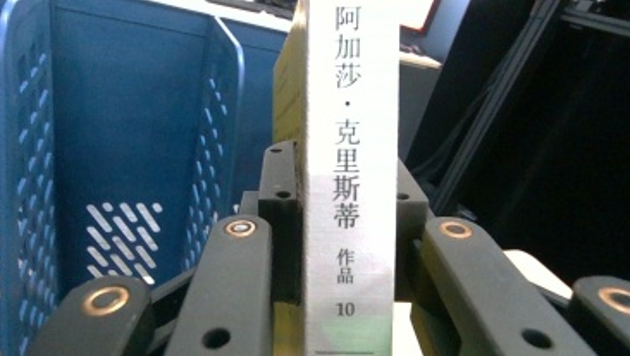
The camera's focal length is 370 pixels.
Looking through the camera, the spot at (80, 269) is about 0.27 m away.
Comparing the spot at (410, 279) and the spot at (484, 153), the more distant object is the spot at (484, 153).
The distance between the lens and the spot at (580, 9) is 1.20 m.
The spot at (525, 102) sits 1.43 m from the camera.
Of the spot at (623, 200) and the spot at (179, 90), the shallower in depth is the spot at (179, 90).
